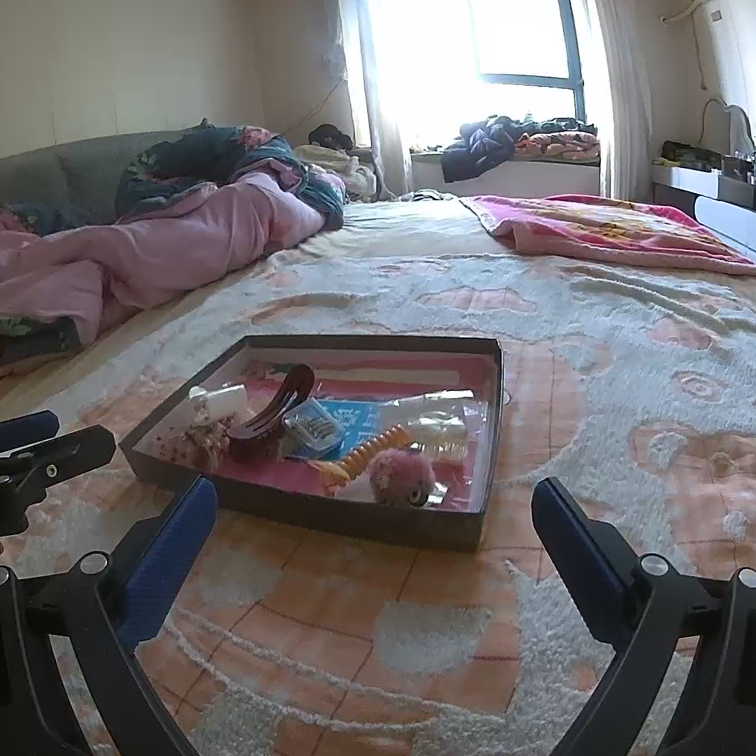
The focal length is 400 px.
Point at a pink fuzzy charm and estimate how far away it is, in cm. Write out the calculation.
Location: (400, 476)
Edges: (369, 475), (435, 479)
Size in pixels = √((435 − 369)² + (479 − 475)²) = 66 px
Real size ≈ 3.8 cm
Distance = focal length × real size ÷ size in pixels = 400 × 3.8 ÷ 66 = 23.0 cm
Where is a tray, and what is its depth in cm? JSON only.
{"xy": [382, 368], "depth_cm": 42.4}
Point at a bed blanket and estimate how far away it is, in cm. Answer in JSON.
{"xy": [636, 232], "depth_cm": 81.1}
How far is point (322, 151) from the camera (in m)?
2.240
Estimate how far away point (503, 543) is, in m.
0.221
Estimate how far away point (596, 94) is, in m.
2.021
